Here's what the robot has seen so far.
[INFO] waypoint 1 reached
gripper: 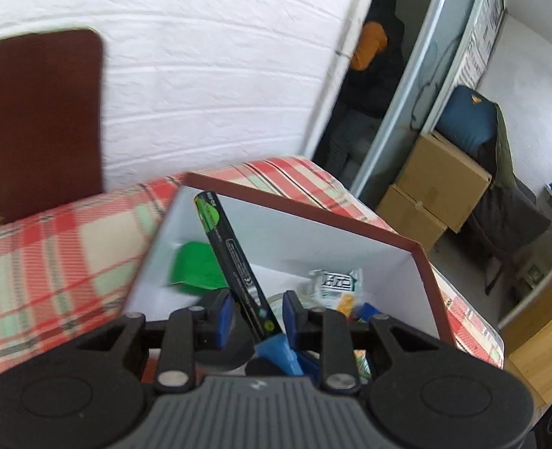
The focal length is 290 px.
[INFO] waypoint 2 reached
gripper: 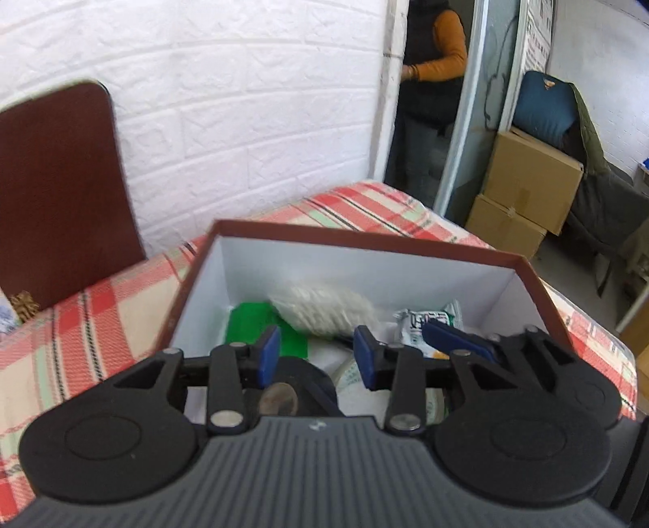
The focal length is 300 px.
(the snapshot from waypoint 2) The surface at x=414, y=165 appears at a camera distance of 1.20 m.
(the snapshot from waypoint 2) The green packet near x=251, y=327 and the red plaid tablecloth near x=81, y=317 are 0.19 m apart.
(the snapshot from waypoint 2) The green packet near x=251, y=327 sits 0.25 m from the camera.
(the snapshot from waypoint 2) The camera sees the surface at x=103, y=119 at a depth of 0.22 m.
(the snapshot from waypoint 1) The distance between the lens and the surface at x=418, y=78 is 0.83 m.
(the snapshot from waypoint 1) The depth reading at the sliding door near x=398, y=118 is 0.92 m.
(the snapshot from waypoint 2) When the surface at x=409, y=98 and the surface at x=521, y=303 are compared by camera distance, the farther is the surface at x=409, y=98.
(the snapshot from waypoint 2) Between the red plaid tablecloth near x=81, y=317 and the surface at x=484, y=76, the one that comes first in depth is the red plaid tablecloth near x=81, y=317.
